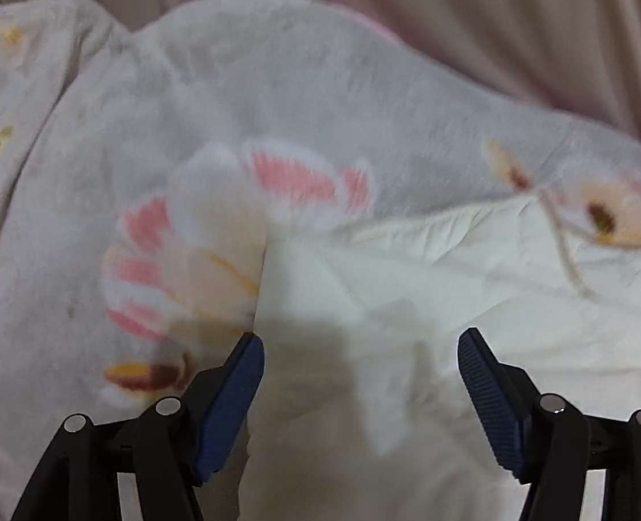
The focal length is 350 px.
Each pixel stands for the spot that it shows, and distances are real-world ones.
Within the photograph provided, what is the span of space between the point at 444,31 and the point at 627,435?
1.315 feet

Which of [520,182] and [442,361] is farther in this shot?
[520,182]

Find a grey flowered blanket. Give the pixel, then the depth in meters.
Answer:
(245, 98), 0.273 meters

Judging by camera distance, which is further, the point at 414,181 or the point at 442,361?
the point at 414,181

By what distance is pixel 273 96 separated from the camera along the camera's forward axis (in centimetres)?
27.7

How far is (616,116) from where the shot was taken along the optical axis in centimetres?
31.4

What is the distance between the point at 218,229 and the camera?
0.755ft

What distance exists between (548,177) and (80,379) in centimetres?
40.3

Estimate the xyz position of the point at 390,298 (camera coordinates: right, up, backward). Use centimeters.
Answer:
(4.0, -2.1, -19.7)

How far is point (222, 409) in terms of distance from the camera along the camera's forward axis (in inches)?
3.28

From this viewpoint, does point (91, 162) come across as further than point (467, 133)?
No

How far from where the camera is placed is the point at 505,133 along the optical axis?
31.1cm

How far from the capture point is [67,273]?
207mm

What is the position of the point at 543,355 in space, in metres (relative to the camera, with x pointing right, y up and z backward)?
(0.134, -0.060, -0.179)

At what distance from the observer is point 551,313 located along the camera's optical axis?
0.634ft

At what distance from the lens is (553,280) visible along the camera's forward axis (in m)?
0.207

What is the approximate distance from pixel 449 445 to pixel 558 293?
0.427 feet

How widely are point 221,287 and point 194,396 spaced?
134 millimetres
